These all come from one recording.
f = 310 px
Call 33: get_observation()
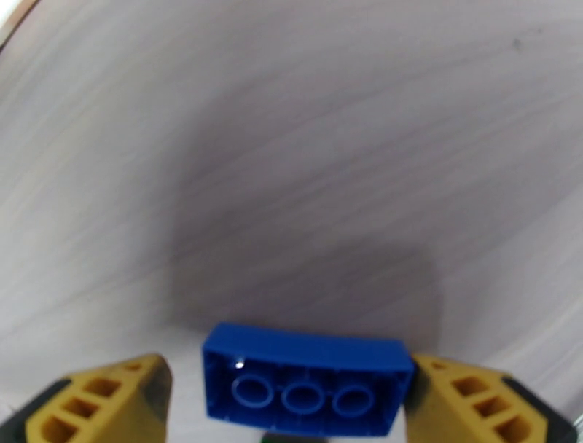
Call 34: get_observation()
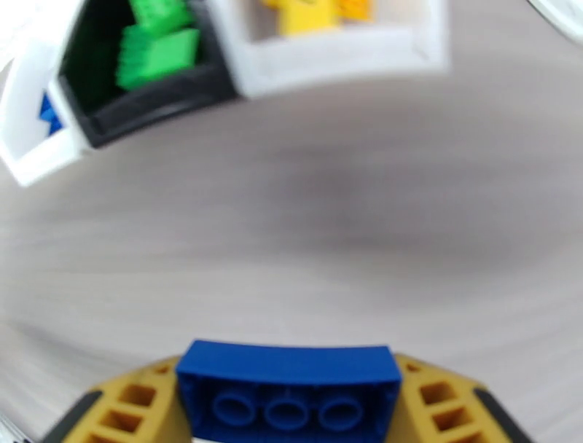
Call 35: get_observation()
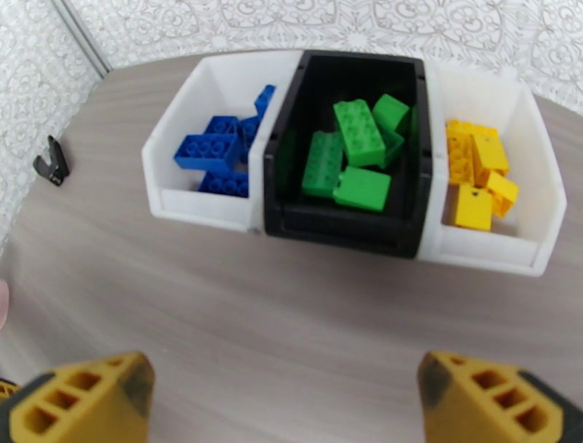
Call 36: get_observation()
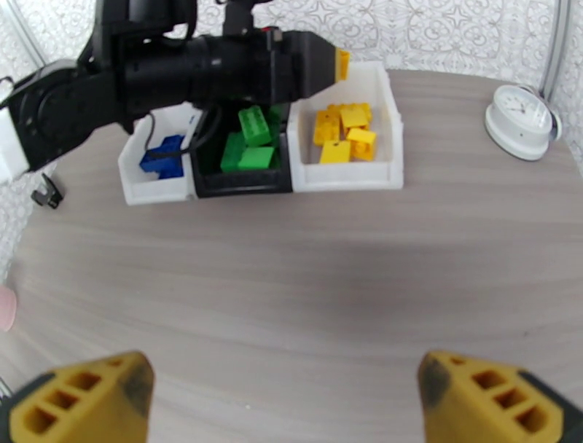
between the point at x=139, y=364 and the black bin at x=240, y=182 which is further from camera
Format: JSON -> {"answer": "black bin at x=240, y=182"}
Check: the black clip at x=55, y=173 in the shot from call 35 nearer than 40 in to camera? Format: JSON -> {"answer": true}
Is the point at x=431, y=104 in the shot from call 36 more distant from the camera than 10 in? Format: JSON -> {"answer": true}
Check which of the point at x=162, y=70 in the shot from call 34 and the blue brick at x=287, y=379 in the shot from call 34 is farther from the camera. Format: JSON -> {"answer": "point at x=162, y=70 in the shot from call 34"}
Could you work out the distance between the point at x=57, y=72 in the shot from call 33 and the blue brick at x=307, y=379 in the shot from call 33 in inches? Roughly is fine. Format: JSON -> {"answer_in": 7}
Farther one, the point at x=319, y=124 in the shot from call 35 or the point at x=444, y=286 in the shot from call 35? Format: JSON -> {"answer": "point at x=319, y=124 in the shot from call 35"}
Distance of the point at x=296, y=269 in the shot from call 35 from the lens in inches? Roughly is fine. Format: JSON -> {"answer_in": 10}
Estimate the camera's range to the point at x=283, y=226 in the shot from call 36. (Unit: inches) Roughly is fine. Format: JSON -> {"answer_in": 14}
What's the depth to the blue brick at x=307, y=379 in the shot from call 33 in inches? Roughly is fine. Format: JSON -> {"answer_in": 3}
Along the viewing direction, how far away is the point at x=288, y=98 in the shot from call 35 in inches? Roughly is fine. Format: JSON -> {"answer_in": 9}
